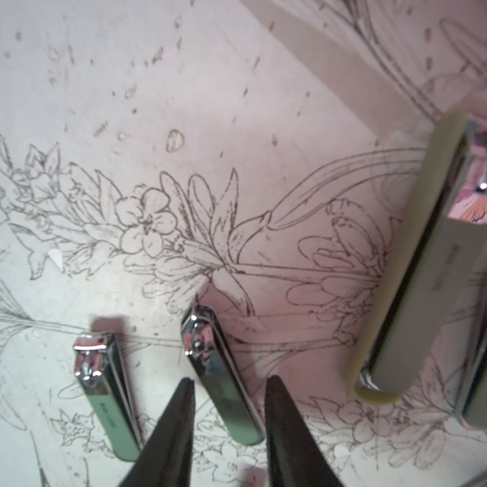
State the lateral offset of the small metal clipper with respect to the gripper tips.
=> In the left-right direction, the small metal clipper is displaced from the claw by 0.6 cm to the left.
